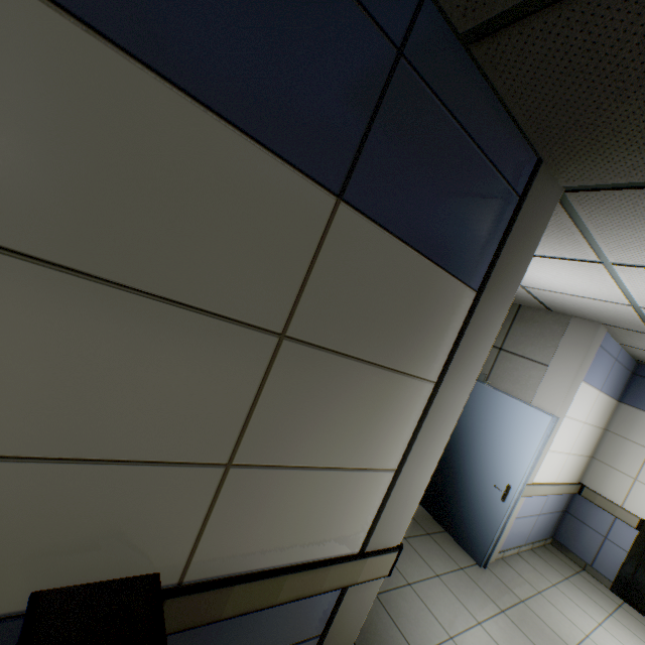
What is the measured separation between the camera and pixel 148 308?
88 cm

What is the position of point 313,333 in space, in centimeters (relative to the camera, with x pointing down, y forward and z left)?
(4, 118, 3)

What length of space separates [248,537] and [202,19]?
1661 millimetres

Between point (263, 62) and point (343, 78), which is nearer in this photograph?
point (263, 62)

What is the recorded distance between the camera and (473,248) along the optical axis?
151 cm

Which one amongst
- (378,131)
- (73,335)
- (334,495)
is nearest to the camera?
(73,335)

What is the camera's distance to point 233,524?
1230mm

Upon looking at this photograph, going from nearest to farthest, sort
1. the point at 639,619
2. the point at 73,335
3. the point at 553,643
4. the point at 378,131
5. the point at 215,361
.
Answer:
the point at 73,335 → the point at 215,361 → the point at 378,131 → the point at 553,643 → the point at 639,619

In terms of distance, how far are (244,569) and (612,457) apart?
20.6 feet

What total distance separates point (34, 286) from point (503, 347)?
5.08m

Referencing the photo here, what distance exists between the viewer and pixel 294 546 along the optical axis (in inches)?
56.8

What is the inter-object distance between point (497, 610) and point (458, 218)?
4.16 m

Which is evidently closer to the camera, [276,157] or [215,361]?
[276,157]

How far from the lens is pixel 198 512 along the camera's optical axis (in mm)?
1135

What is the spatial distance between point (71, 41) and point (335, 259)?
82 cm

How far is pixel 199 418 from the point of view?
1.04 m

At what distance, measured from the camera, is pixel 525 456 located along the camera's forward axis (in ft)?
12.7

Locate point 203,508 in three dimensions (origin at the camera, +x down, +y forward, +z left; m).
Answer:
(0.66, 1.14, 0.42)

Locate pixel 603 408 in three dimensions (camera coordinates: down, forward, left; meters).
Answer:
(1.31, 4.90, -4.26)

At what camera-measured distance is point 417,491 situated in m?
1.79

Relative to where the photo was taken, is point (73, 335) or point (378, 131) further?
point (378, 131)

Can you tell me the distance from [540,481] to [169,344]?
525 cm

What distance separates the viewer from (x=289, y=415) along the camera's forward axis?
1.22 metres
